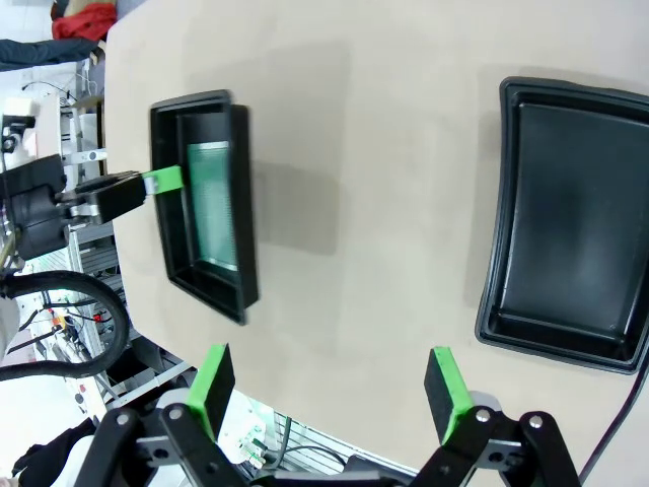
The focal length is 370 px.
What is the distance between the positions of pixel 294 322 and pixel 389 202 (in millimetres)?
178

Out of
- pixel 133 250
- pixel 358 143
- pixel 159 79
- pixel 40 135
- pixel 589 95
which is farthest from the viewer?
pixel 40 135

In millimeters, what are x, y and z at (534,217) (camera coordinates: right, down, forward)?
(155, -26, 235)

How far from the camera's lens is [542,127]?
0.21 metres

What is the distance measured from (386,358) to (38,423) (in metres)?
2.99

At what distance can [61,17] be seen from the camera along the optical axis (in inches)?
69.08

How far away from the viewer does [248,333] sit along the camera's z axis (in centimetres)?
44.9

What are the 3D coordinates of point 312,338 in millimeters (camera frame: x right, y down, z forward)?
(-12, 93, 389)

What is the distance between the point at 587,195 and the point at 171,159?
366 mm

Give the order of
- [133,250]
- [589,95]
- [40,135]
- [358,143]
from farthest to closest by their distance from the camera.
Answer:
[40,135], [133,250], [358,143], [589,95]

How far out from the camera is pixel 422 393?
329mm

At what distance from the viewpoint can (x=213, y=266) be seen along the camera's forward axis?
362 millimetres

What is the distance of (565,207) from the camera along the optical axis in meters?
0.22

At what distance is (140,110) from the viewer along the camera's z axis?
0.47 m

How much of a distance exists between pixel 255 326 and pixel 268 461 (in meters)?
0.46

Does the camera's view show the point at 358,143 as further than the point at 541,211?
Yes

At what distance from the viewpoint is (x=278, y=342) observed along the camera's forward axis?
0.42 m

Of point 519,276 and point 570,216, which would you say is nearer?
point 570,216

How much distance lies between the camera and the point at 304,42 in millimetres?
301

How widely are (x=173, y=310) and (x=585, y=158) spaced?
570mm

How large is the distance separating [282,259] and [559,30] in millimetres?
335

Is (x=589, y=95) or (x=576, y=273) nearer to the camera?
(x=589, y=95)

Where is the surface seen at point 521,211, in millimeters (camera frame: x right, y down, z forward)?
(146, -31, 239)
